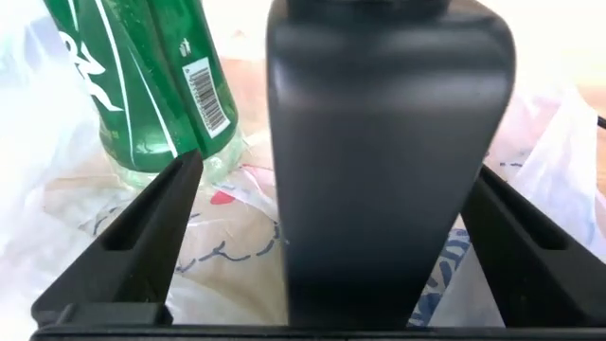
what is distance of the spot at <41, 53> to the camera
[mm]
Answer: 130 mm
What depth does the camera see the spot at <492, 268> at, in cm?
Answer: 9 cm
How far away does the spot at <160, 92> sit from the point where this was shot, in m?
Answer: 0.13 m
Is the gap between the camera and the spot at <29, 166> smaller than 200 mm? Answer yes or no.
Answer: Yes
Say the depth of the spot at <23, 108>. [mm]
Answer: 128 mm
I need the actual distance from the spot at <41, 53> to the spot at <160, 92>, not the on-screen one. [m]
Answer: 0.05 m
